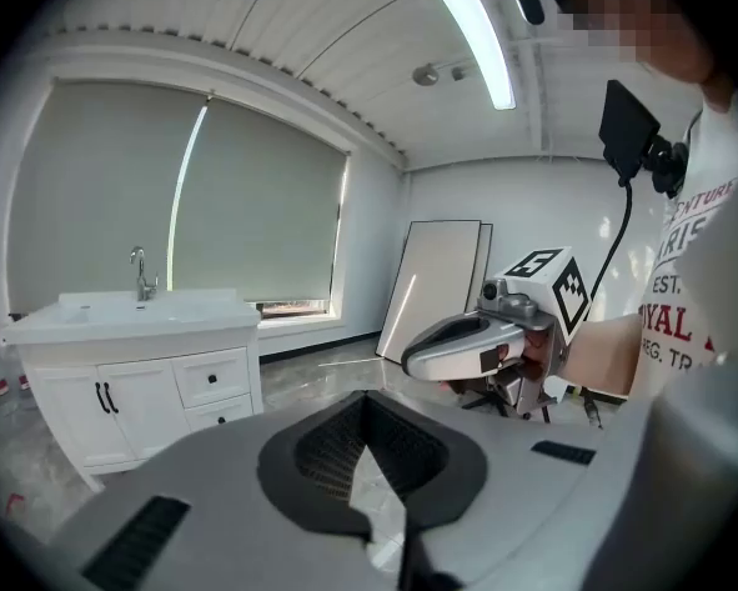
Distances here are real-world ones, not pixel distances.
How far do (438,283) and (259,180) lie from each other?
2.299 m

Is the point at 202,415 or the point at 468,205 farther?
the point at 468,205

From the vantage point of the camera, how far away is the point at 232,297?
98.3 cm

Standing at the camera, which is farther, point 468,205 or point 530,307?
point 468,205

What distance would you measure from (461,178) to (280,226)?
103.43 inches

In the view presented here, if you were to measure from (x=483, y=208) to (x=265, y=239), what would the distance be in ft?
9.053

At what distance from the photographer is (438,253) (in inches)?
88.34

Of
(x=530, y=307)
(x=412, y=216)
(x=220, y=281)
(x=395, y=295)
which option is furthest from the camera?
(x=412, y=216)

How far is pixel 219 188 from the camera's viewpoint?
4.515 ft

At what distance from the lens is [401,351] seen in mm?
2212

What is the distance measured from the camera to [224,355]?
62.6cm

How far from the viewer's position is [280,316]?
2.194 metres

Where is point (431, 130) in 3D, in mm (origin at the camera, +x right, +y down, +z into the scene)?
(863, -2267, 2056)

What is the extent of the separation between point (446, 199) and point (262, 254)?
262.7cm

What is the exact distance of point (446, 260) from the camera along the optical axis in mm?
2165

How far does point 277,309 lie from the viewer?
2.167m

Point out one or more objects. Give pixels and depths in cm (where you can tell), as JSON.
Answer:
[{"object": "faucet", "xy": [142, 271]}, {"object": "drawers", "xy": [215, 381], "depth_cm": 59.4}]

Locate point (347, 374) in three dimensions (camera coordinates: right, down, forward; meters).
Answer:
(-0.218, 0.817, 1.852)
